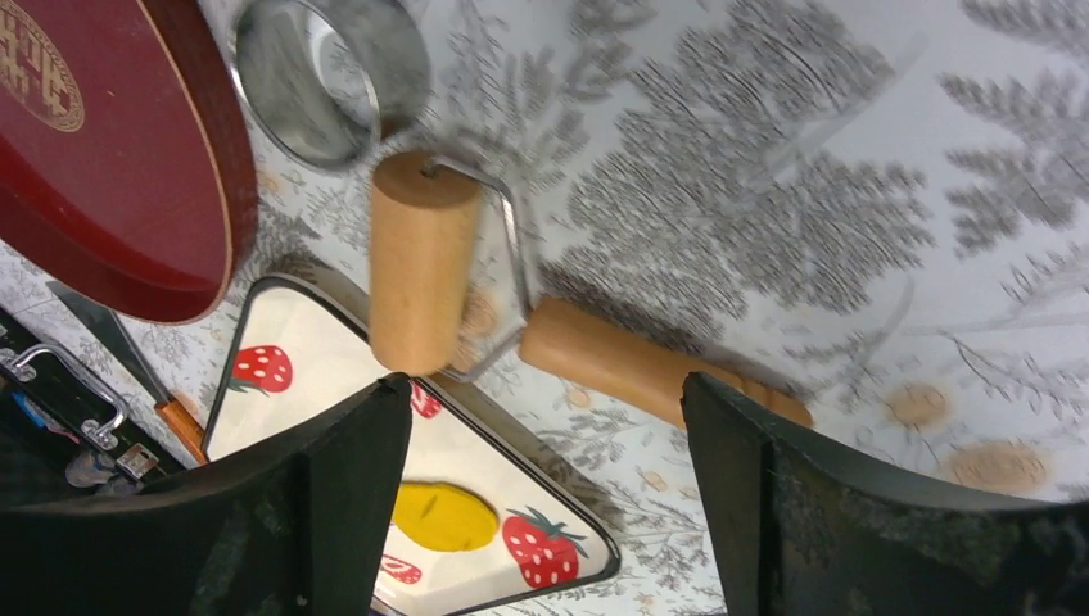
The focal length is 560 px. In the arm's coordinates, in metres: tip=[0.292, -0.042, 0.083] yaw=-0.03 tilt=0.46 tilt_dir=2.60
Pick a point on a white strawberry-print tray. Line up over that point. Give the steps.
White strawberry-print tray: at (301, 339)
Going straight down, the gripper lands at: (632, 244)
Error right in the picture ≈ -0.196 m
Error up in the picture ≈ -0.107 m
Picture right, in the arm's axes = (cos(yaw), sin(yaw)) = (cos(-0.03), sin(-0.03)) = (1.000, -0.030)
Picture up, in the arm's axes = (-sin(yaw), cos(yaw)) = (0.030, 1.000)
Move = error right × picture right + error up × picture up = -0.196 × (1.000, -0.030) + (-0.107) × (0.030, 1.000) = (-0.199, -0.101) m
Target = tip + move = (0.292, -0.042) + (-0.199, -0.101) = (0.093, -0.143) m
Distance to move = √((-0.199)² + (-0.101)²) = 0.223 m
Lined up already (within 0.02 m)? 0.223 ≥ 0.02, so no
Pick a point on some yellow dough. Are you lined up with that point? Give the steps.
Yellow dough: at (443, 519)
Going straight down, the gripper lands at: (632, 244)
Error right in the picture ≈ -0.118 m
Error up in the picture ≈ -0.251 m
Picture right, in the arm's axes = (cos(yaw), sin(yaw)) = (cos(-0.03), sin(-0.03)) = (1.000, -0.030)
Picture up, in the arm's axes = (-sin(yaw), cos(yaw)) = (0.030, 1.000)
Move = error right × picture right + error up × picture up = -0.118 × (1.000, -0.030) + (-0.251) × (0.030, 1.000) = (-0.126, -0.247) m
Target = tip + move = (0.292, -0.042) + (-0.126, -0.247) = (0.166, -0.289) m
Distance to move = √((-0.126)² + (-0.247)²) = 0.277 m
Lined up (within 0.02 m)? 0.277 ≥ 0.02, so no
